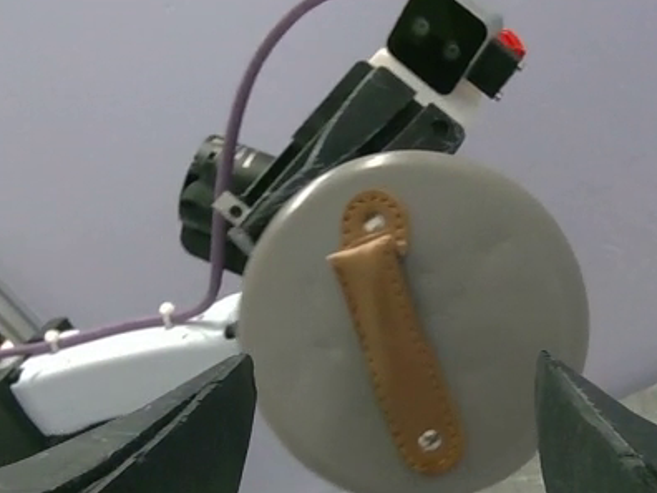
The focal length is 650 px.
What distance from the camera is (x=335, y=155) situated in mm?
258

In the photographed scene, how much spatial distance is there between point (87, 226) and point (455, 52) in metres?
0.586

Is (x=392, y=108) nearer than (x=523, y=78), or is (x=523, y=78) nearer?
(x=392, y=108)

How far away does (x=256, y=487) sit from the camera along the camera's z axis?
0.919 m

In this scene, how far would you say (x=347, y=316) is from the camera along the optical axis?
19.8 cm

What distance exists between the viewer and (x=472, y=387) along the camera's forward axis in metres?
0.194

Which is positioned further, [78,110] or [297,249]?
[78,110]

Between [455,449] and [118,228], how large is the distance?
2.135ft

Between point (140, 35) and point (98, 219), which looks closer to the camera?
point (140, 35)

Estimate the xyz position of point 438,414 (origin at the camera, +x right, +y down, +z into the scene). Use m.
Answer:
(0.034, 0.051, 0.194)

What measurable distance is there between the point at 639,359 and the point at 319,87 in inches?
19.22

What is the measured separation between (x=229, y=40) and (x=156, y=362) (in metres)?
0.369

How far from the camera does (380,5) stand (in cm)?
64.5

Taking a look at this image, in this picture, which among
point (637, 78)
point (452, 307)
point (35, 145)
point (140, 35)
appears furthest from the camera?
point (35, 145)

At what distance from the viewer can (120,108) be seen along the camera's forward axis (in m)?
0.721

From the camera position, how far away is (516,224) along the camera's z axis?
0.192 m

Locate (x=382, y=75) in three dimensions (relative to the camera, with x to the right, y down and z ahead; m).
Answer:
(0.024, -0.074, 0.287)

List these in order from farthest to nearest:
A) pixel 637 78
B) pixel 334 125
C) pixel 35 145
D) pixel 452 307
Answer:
pixel 35 145 > pixel 637 78 > pixel 334 125 > pixel 452 307

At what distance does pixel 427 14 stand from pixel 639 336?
57.6 cm

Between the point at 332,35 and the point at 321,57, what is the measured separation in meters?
0.024

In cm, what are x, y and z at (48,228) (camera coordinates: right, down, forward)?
(-31.6, -1.9, 79.1)

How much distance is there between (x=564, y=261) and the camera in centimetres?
19.2

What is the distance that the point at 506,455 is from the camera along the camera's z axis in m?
0.195
